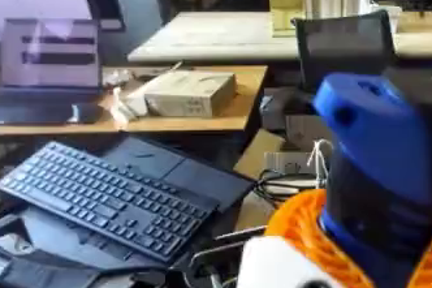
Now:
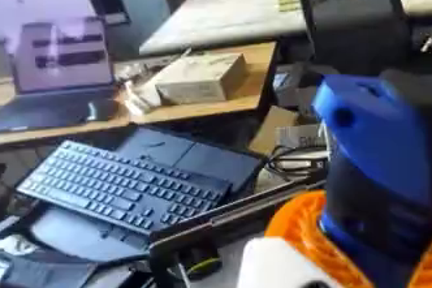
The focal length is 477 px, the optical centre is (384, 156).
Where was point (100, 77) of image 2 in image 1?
[88, 80]
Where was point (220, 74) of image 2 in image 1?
[211, 92]
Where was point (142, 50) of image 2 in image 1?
[131, 57]
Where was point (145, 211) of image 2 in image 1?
[128, 221]
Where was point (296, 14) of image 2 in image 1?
[289, 42]
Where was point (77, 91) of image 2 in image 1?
[61, 91]
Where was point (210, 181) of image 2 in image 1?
[198, 198]
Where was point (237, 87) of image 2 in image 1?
[226, 107]
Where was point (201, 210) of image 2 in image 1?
[186, 226]
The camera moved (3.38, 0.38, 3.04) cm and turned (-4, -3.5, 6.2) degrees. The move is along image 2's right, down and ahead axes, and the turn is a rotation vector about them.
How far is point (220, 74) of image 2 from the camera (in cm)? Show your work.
In image 1: (211, 92)
Lens distortion: small
With the camera's turn undone = (211, 92) rotated by (4, 3.5, -6.2) degrees = (234, 77)
Disparity in x = 234 - 220 = 14 px
Pixels from centre = 234 - 384 = -150 px
Depth = (focal length * move right - pixels from centre * move ahead) / disparity = (477 * 3.38 - (-150) * 3.04) / 14 = (1612.26 - (-456)) / 14 = 2068.26 / 14 = 147.7 cm
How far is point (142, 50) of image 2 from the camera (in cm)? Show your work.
In image 1: (131, 57)
Lens distortion: small
With the camera's turn undone = (131, 57) rotated by (4, 3.5, -6.2) degrees = (153, 52)
Disparity in x = 153 - 142 = 11 px
Pixels from centre = 153 - 384 = -231 px
Depth = (focal length * move right - pixels from centre * move ahead) / disparity = (477 * 3.38 - (-231) * 3.04) / 11 = (1612.26 - (-702.24)) / 11 = 2314.5 / 11 = 210.4 cm
